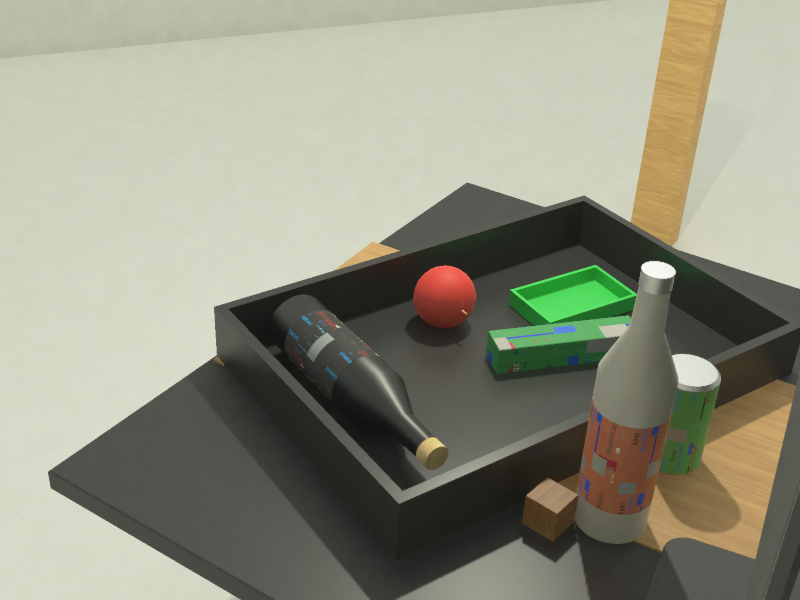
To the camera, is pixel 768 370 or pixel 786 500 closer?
pixel 786 500

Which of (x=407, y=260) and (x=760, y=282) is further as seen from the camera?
(x=760, y=282)

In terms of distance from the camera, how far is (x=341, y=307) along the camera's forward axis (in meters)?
1.40

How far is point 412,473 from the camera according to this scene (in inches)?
45.98

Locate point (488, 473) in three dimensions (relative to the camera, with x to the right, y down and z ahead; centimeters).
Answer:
(8.9, 17.5, 108.4)

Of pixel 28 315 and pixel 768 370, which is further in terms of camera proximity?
pixel 28 315

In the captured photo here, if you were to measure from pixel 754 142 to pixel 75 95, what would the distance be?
228.6 centimetres

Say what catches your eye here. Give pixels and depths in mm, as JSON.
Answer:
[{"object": "bottle", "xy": [629, 418], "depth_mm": 1007}, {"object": "tray", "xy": [573, 297], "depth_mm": 1481}]

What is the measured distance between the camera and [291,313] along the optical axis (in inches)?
51.02

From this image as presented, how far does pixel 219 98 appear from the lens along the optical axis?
3.69 m

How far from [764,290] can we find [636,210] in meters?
1.41

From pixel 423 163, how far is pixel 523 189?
33.2 cm

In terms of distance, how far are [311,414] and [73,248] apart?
6.044ft

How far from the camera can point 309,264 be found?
2781 mm

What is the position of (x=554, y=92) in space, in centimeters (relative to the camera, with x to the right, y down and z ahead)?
(55.5, -74.5, 386.8)

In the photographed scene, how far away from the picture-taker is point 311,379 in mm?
1258

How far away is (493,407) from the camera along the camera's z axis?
50.06 inches

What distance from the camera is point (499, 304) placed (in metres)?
1.46
